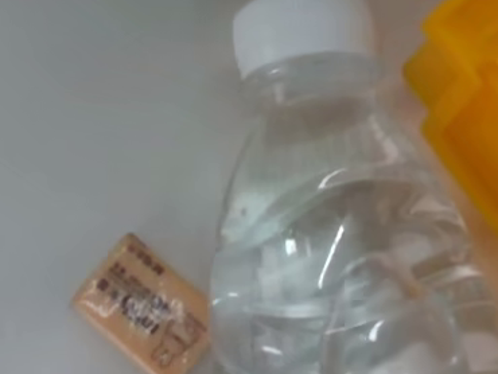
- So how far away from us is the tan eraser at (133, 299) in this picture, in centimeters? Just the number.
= 19.4
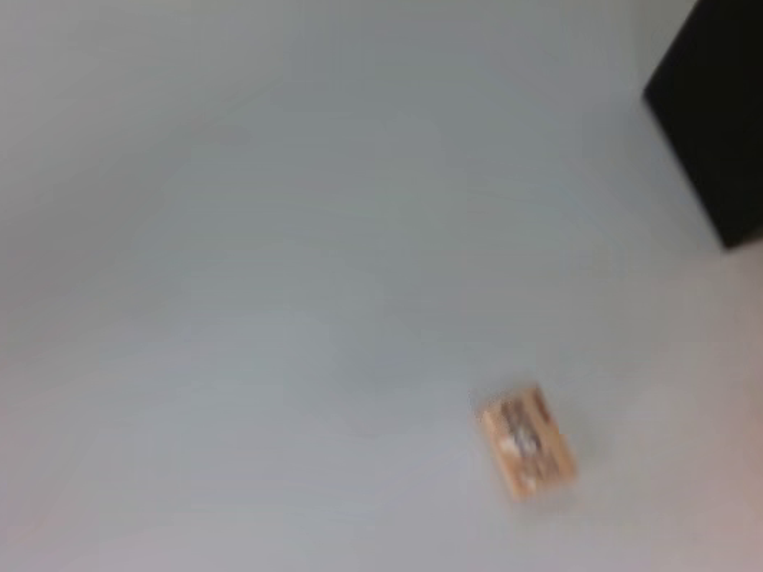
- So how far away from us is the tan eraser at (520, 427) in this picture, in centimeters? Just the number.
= 28.5
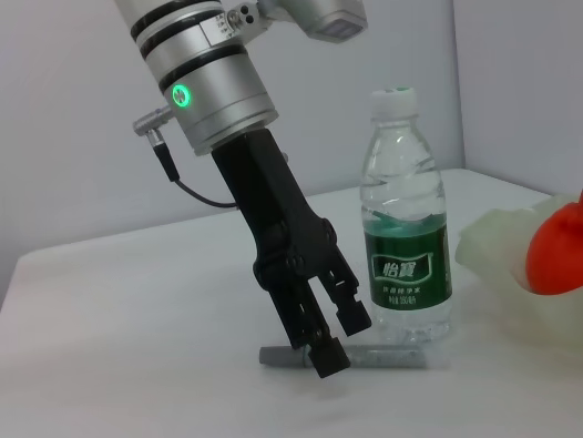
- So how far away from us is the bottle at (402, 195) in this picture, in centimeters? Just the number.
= 44.8
